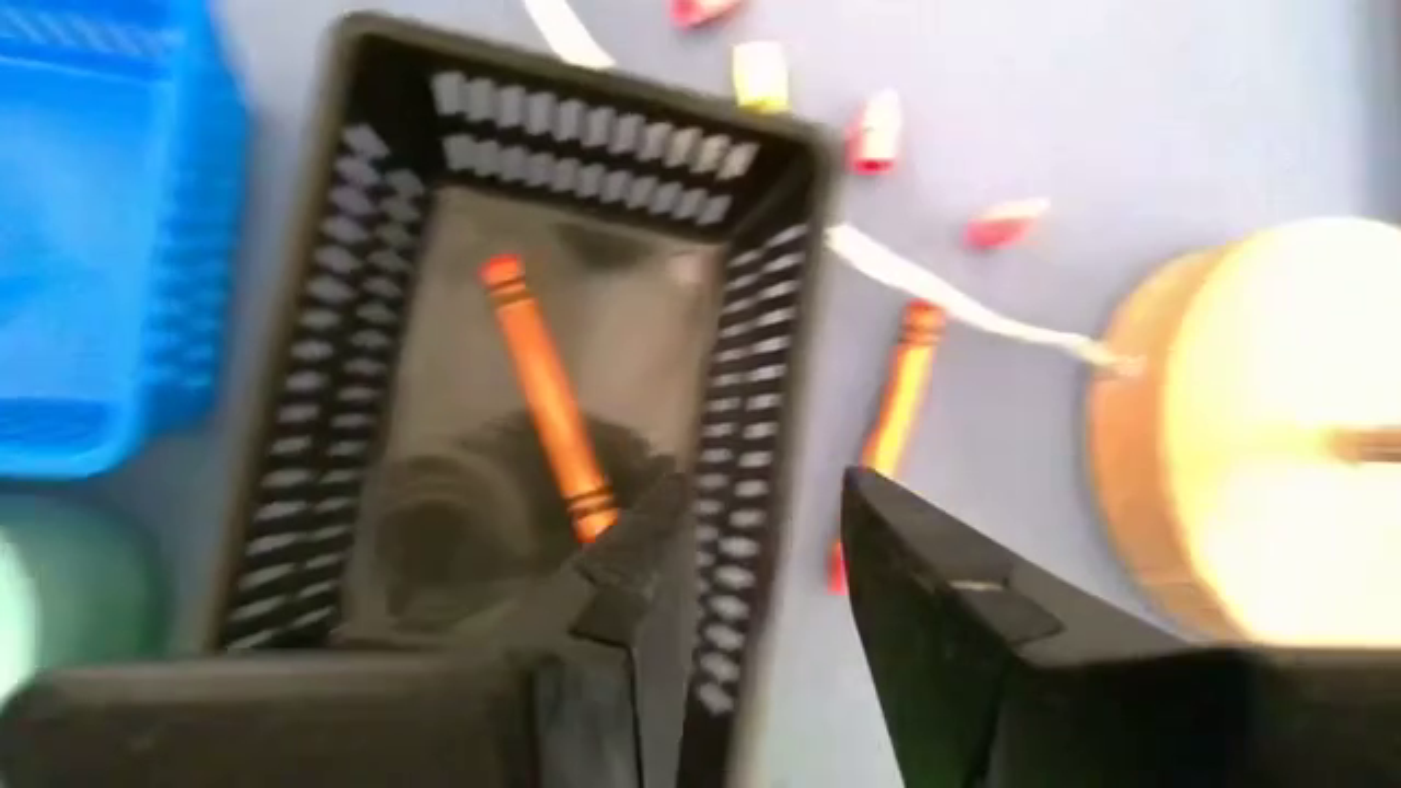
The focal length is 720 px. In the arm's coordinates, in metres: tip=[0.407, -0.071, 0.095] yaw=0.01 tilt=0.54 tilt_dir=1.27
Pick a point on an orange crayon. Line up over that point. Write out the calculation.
Orange crayon: at (581, 480)
Going straight down, the gripper lands at: (671, 507)
Offset right in the image ≈ -0.026 m
Offset up in the image ≈ 0.007 m
Image right, in the arm's axes = (cos(yaw), sin(yaw)) = (cos(0.01), sin(0.01)) = (1.000, 0.010)
Image up, in the arm's axes = (-sin(yaw), cos(yaw)) = (-0.010, 1.000)
Move = offset right × image right + offset up × image up = -0.026 × (1.000, 0.010) + 0.007 × (-0.010, 1.000) = (-0.026, 0.007) m
Target = tip + move = (0.407, -0.071) + (-0.026, 0.007) = (0.381, -0.064) m
Distance to move = √((-0.026)² + 0.007²) = 0.027 m
Already lined up (within 0.02 m)? 0.027 ≥ 0.02, so no
